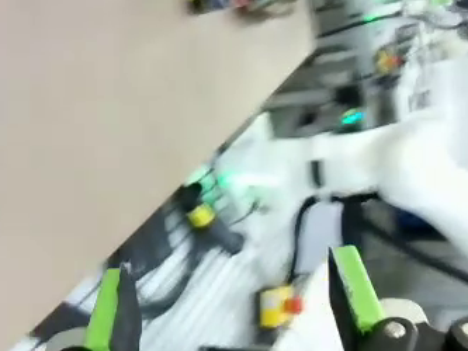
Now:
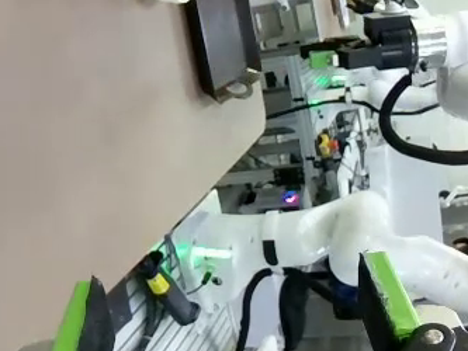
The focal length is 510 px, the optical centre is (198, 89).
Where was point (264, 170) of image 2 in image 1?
[322, 90]
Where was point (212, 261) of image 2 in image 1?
[259, 190]
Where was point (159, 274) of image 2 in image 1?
[199, 206]
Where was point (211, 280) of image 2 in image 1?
[258, 209]
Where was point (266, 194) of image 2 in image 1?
[326, 114]
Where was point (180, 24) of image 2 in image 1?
out of view
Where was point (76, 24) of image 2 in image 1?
out of view
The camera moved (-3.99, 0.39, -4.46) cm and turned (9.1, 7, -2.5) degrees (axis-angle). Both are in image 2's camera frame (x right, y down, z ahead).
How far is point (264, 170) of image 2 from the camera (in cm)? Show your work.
In image 1: (322, 90)
Lens distortion: small
Corrected for the turn = (322, 90) rotated by (-9.1, -7, 2.5) degrees = (257, 175)
Disparity in x = 257 - 264 = -7 px, too small to triangulate
Depth: about 285.4 cm
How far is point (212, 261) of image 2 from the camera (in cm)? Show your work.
In image 1: (259, 190)
Lens distortion: too large to triangulate
Depth: about 98.6 cm
